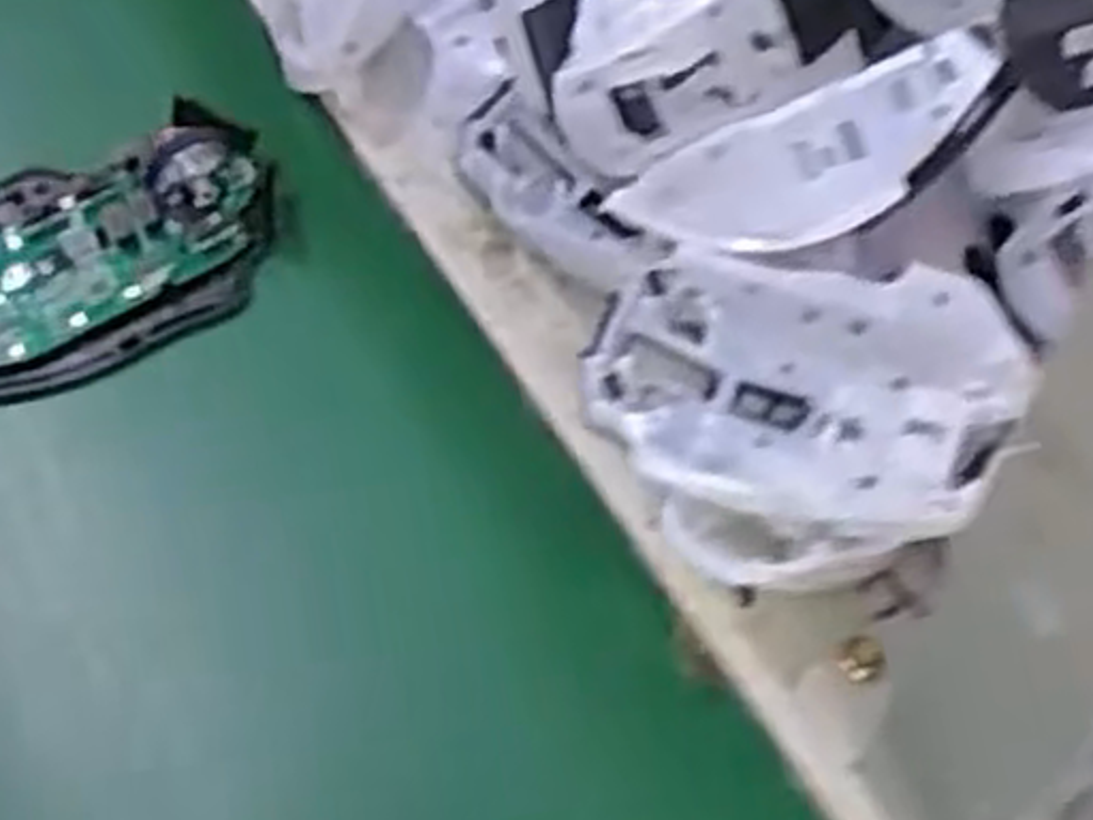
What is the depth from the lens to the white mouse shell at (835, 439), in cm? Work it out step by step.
Edge pixels: (582, 391), (1034, 391)
Real size parallel to the image plane ~ 11.1 cm
Apparent size = 1034 - 582 = 452 px
Focal length ~ 1640 px
Depth = focal length * real size / apparent size = 1640 * 11.1 / 452 = 40.3 cm
